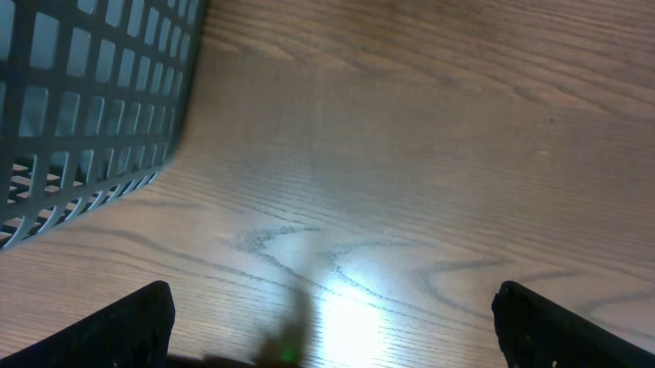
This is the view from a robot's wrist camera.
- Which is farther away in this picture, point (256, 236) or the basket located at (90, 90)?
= point (256, 236)
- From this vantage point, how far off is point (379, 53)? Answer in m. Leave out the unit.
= 0.362
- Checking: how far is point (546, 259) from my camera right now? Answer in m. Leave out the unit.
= 0.384
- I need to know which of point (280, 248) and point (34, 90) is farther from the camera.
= point (280, 248)
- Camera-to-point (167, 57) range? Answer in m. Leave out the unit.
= 0.289
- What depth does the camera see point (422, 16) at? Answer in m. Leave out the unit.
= 0.355
